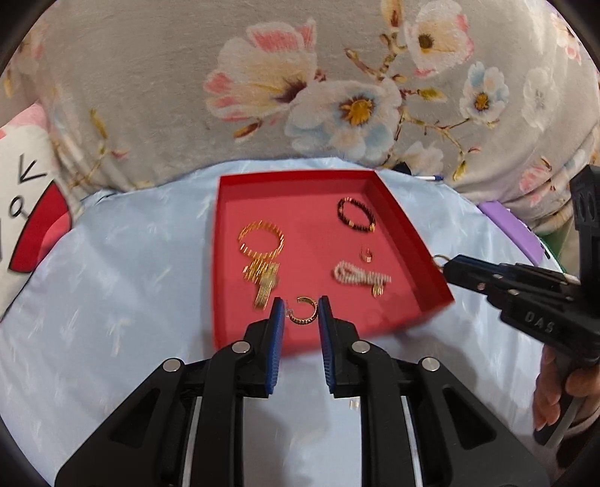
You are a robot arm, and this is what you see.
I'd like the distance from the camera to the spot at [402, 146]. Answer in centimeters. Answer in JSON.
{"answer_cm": 43.7}

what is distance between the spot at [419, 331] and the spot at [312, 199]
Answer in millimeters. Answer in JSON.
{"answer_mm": 245}

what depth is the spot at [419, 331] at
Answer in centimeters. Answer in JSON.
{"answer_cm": 22.8}

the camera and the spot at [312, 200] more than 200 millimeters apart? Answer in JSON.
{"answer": true}

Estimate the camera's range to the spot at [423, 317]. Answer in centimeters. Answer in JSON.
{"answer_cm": 20.6}

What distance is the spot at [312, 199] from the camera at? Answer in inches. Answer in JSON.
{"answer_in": 14.0}

